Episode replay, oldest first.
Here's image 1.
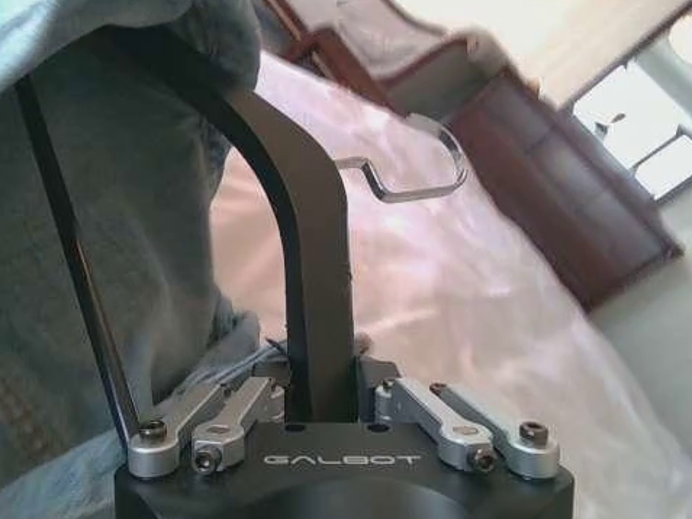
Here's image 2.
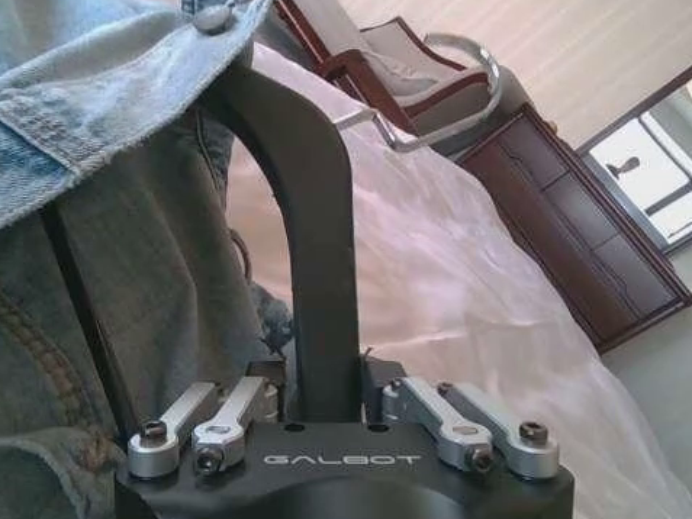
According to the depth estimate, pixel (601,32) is 3.18 m from the camera.
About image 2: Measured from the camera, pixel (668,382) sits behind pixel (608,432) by 2.07 m.
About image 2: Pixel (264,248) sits 0.39 m from the camera.
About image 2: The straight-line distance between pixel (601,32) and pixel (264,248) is 3.37 m.
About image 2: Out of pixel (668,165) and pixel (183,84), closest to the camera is pixel (183,84).
